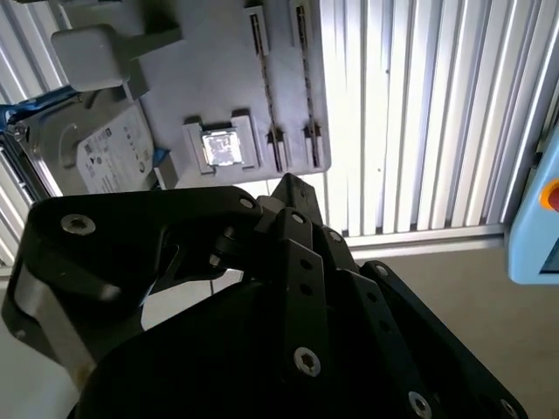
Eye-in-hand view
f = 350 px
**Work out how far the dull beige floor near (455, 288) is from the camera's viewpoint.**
~46.0 centimetres

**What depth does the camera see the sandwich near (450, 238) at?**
no sandwich visible

